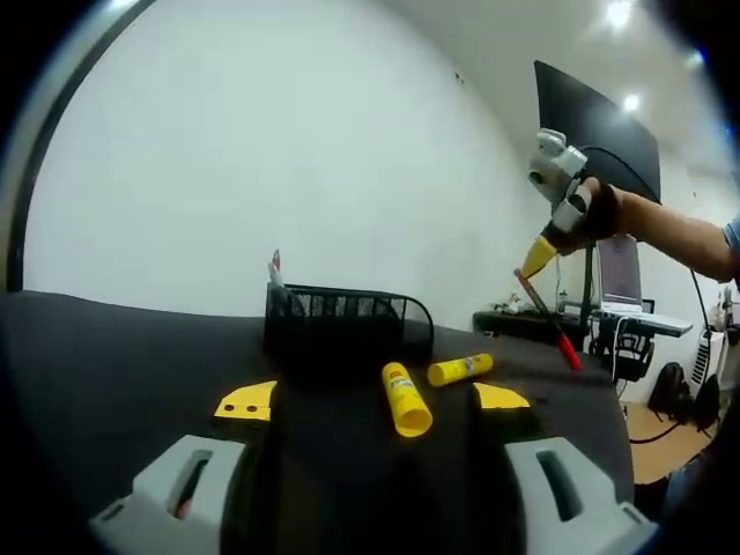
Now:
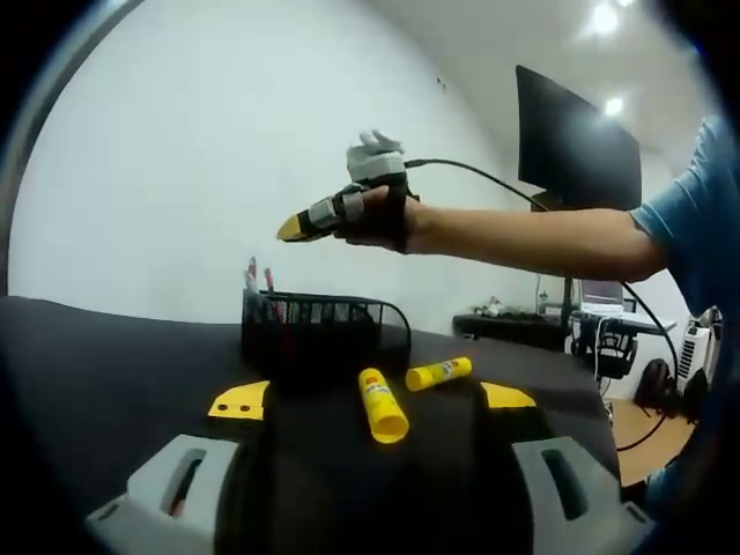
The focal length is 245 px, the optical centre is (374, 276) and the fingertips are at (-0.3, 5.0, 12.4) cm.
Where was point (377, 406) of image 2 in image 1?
[401, 400]
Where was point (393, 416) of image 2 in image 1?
[417, 410]
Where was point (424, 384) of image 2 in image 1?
[447, 379]
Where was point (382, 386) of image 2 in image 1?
[406, 380]
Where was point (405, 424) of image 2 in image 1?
[429, 418]
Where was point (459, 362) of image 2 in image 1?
[481, 358]
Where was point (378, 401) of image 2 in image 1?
[403, 395]
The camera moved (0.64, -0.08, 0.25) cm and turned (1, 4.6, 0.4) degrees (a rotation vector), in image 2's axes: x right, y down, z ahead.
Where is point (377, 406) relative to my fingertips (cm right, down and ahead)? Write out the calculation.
In image 1: (401, 400)
Lens distortion: small
Corrected for the turn = (401, 400) rotated by (-1, -4.6, -0.4) degrees = (382, 405)
Parallax in x = 382 - 377 = 5 px, too small to triangulate
Estimated depth ≈ 18.4 cm
Right of the camera ≈ 0.2 cm
Down from the camera ≈ 10.8 cm
From the fingertips = (right, down, depth) - fingertips = (0.2, 10.8, 18.4) - (-0.3, 5.0, 12.4) = (0.5, 5.8, 6.0) cm
If I closed now, would that point be between the fingertips? no
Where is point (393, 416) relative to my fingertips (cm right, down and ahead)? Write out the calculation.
In image 1: (417, 410)
Lens distortion: too large to triangulate
Estimated depth ≈ 16.6 cm
Right of the camera ≈ 1.5 cm
Down from the camera ≈ 10.8 cm
From the fingertips = (right, down, depth) - fingertips = (1.5, 10.8, 16.6) - (-0.3, 5.0, 12.4) = (1.8, 5.8, 4.2) cm
If I closed now, would that point be between the fingertips? no
